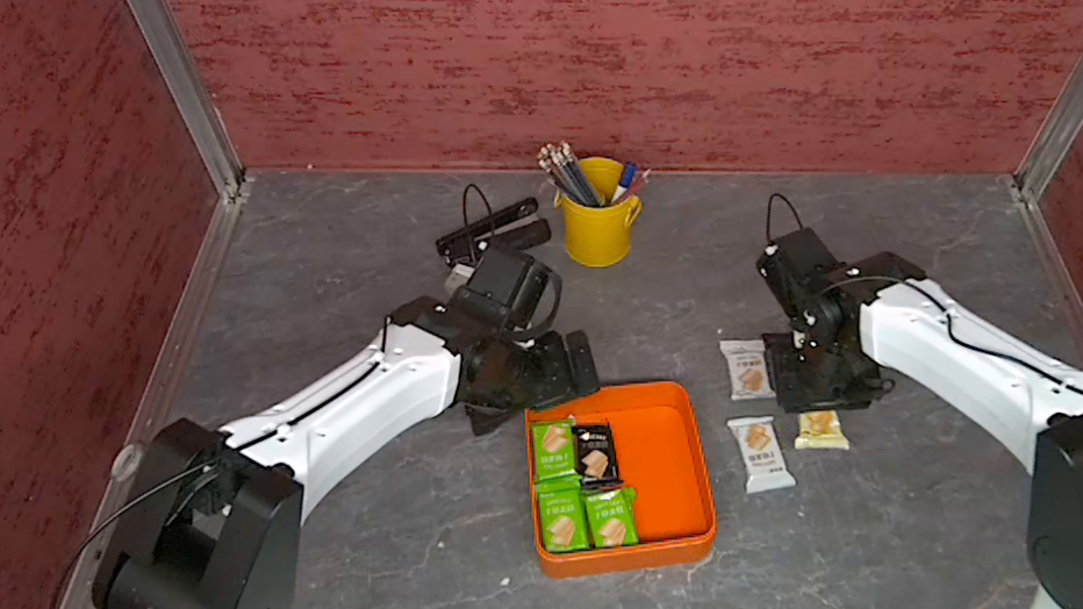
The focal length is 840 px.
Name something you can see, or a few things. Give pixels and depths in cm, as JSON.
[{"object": "white cookie packet front", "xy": [757, 448], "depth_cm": 94.8}, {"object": "yellow pen cup", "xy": [596, 236], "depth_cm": 110.6}, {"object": "black stapler", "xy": [518, 226], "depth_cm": 114.6}, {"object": "pens in cup", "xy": [561, 166], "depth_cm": 101.8}]
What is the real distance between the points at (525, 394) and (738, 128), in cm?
59.2
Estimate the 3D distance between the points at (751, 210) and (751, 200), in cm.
1.7
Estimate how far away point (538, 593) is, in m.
0.862
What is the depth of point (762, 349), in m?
1.043
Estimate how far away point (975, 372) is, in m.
0.562
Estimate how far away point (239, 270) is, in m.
1.131
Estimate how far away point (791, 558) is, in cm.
88.6
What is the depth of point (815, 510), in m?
0.922
